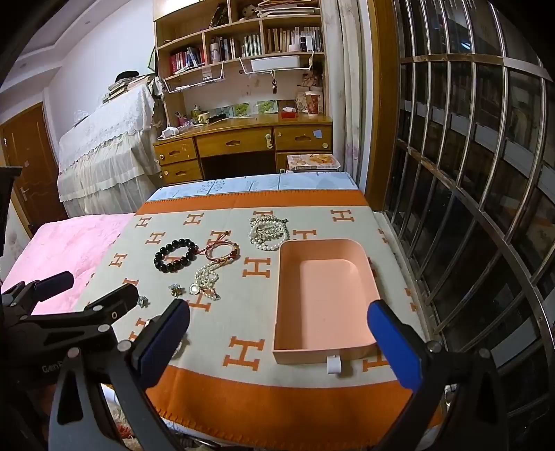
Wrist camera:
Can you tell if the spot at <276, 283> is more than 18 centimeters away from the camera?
Yes

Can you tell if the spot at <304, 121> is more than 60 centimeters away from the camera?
Yes

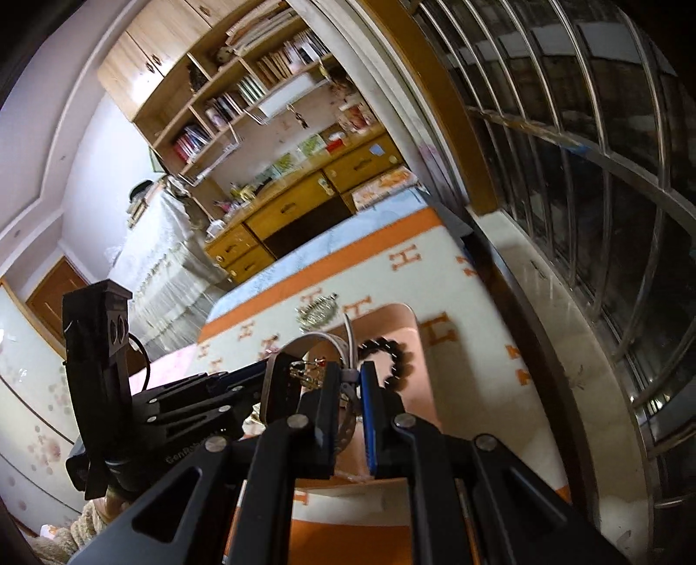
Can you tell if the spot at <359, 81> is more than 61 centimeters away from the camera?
Yes

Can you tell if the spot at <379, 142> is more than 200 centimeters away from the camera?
No

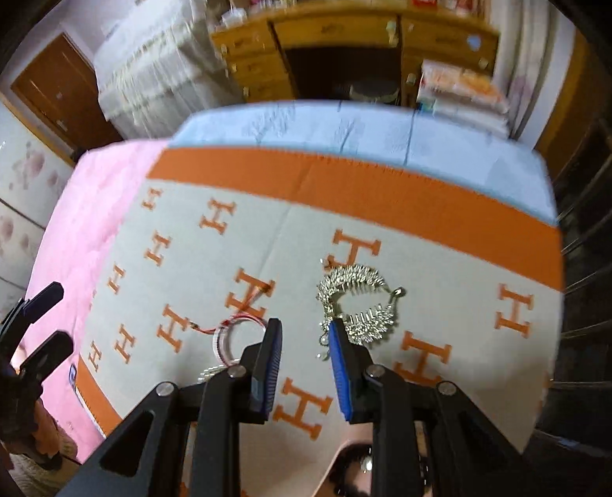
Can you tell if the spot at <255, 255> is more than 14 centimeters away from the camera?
Yes

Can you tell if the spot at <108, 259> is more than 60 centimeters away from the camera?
No

